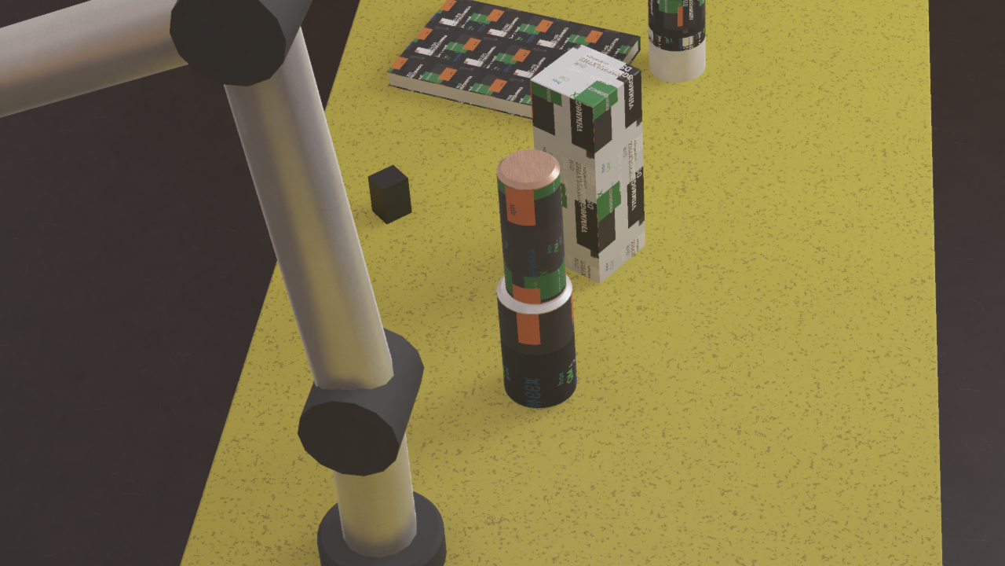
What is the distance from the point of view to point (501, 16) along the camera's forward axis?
7.956 feet

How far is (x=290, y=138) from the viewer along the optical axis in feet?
5.050

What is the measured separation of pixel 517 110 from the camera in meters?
2.312

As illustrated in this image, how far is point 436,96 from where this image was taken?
7.706ft

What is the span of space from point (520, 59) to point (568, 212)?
1.105ft

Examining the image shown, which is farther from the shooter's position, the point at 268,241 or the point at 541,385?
the point at 268,241

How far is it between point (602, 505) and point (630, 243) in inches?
12.93

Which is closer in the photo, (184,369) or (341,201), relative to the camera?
(341,201)

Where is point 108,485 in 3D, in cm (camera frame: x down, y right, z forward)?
(28.0, -54.6, 305.9)

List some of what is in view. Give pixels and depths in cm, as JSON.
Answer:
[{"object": "book", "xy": [495, 53], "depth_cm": 237.1}, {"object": "box", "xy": [593, 156], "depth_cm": 200.4}]

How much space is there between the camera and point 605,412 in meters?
1.972

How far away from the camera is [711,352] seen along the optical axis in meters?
2.022

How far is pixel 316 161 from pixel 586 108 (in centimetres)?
46.8

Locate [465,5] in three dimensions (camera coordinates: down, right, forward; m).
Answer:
(-0.307, -0.041, 2.444)

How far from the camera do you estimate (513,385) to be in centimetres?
196.8

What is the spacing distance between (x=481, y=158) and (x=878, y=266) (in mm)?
429

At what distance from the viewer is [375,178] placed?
2178 mm

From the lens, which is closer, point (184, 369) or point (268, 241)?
point (184, 369)
